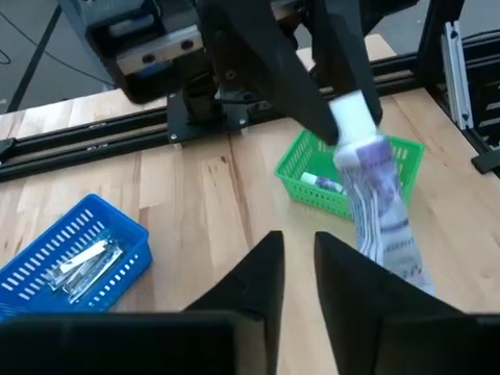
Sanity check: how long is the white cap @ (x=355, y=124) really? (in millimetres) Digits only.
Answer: 19
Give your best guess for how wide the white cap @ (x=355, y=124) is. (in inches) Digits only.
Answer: 0.5
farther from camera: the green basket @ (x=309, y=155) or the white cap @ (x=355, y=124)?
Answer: green basket
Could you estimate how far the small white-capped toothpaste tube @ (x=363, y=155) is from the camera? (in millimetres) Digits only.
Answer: 130
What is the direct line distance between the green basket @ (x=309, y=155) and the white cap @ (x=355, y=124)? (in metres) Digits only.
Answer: 0.342
